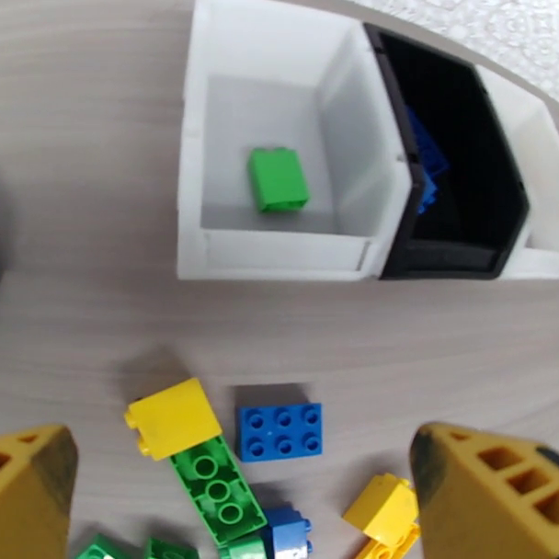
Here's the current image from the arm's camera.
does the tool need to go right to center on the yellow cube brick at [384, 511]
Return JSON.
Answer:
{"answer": true}
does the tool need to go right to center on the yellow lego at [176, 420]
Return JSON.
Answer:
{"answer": false}
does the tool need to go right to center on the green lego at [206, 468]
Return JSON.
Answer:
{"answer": false}
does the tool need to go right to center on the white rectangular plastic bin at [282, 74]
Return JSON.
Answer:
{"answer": true}
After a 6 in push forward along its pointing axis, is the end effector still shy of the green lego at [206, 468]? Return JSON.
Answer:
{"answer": false}
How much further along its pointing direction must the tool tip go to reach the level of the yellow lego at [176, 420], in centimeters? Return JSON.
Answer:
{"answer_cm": 6.6}
